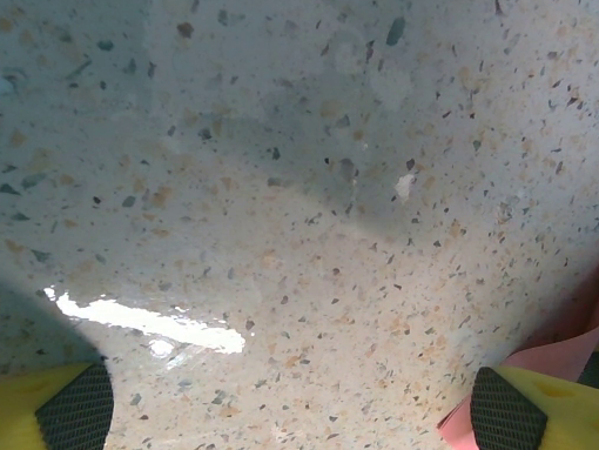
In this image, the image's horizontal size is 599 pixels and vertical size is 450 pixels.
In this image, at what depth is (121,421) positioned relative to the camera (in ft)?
0.323

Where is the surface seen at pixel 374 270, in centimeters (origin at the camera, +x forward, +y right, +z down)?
(11.4, 1.8, 1.1)

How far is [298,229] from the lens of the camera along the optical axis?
98 millimetres

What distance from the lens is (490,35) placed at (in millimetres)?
100

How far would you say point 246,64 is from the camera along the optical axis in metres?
0.078

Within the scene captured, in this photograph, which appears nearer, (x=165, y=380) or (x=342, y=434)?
(x=165, y=380)

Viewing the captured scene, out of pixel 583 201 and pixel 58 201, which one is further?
pixel 583 201

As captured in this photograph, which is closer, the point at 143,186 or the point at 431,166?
the point at 143,186

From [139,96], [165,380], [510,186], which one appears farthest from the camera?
[510,186]

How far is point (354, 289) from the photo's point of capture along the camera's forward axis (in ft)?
0.372

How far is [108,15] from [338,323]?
8.4 cm

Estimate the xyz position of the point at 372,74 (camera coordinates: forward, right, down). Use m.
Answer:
(0.091, 0.014, -0.030)

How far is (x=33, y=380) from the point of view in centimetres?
8.0

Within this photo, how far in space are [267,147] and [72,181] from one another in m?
0.035

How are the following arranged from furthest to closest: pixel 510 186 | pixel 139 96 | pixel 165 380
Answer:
pixel 510 186 → pixel 165 380 → pixel 139 96

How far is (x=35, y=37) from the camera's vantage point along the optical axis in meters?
0.063

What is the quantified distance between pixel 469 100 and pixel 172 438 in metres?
0.105

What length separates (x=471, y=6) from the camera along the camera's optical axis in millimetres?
94

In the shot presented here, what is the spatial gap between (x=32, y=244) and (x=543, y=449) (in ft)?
0.287

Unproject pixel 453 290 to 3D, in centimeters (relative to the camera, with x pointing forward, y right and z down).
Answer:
(13.2, 4.4, 1.9)

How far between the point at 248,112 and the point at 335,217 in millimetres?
32

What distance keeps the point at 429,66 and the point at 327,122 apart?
0.085 feet

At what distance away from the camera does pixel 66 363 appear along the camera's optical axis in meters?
0.086
